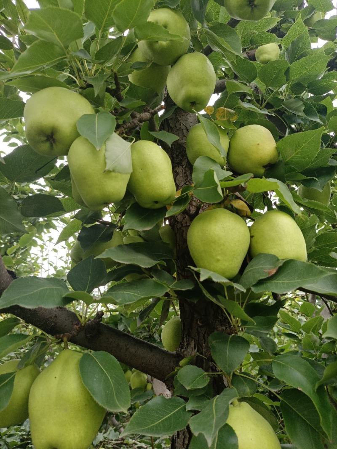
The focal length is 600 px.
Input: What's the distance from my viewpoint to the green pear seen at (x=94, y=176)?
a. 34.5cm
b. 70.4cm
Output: b. 70.4cm
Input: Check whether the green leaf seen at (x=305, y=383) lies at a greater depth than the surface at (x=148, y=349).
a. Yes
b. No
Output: b. No
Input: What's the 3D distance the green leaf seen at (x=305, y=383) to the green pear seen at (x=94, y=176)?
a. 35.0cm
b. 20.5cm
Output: a. 35.0cm
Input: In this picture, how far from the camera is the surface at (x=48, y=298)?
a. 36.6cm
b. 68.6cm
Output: b. 68.6cm
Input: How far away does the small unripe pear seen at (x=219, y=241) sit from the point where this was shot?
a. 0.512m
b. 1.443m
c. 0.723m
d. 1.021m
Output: c. 0.723m
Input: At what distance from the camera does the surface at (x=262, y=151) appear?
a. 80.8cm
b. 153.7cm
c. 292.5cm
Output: a. 80.8cm
